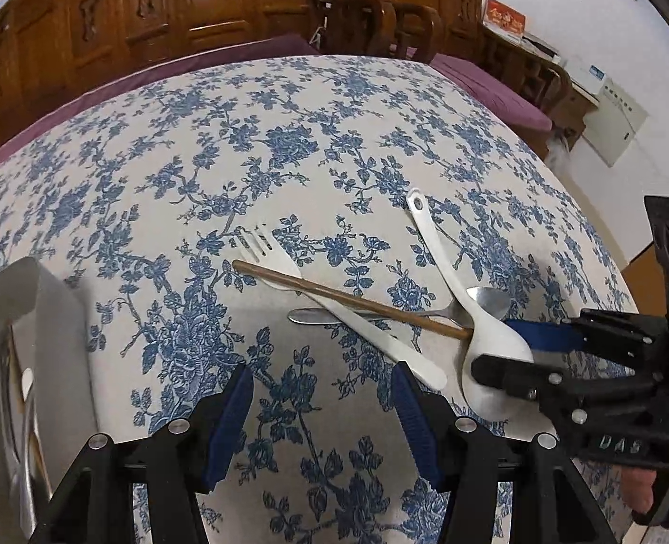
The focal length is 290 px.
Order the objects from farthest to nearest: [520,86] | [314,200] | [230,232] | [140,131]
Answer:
[520,86]
[140,131]
[314,200]
[230,232]

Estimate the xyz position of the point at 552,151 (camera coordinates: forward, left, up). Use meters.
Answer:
(1.129, -1.147, 0.658)

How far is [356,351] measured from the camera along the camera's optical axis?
16.0cm

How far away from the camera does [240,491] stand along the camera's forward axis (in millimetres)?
112

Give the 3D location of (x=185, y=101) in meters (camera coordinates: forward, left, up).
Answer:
(0.295, 0.187, 0.225)

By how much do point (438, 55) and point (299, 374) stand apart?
4.267 ft

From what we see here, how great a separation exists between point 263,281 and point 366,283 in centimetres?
6.4

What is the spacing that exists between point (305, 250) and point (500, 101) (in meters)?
0.887

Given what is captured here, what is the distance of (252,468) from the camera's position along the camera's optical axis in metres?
0.120

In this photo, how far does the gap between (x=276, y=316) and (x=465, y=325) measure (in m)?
0.121

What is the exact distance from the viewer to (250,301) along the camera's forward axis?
0.168m

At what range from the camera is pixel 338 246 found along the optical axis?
0.196 meters

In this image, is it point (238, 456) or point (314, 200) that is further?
point (314, 200)

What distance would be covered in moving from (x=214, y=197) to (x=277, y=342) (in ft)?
0.413

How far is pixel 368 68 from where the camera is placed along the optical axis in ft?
1.316

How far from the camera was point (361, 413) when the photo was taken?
0.466 ft

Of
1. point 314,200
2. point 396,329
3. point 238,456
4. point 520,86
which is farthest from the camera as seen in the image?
point 520,86

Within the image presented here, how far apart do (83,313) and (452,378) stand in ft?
0.799

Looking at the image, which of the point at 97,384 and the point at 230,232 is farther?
the point at 230,232

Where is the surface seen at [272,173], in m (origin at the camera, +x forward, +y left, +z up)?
(0.227, 0.050, 0.081)

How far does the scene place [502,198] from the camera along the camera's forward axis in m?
0.254

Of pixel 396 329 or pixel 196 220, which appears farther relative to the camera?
pixel 196 220

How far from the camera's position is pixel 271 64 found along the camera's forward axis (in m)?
0.374
